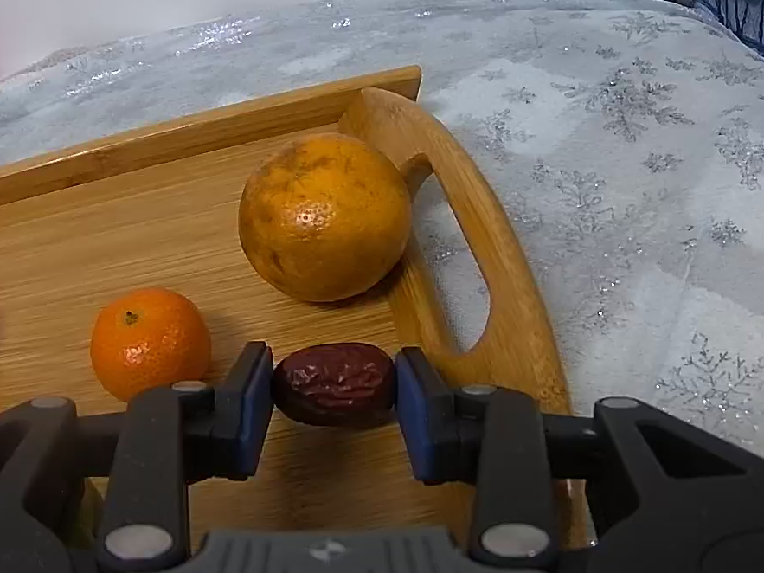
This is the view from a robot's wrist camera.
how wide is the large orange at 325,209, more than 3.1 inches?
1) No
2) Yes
1
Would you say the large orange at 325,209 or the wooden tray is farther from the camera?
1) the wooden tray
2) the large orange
1
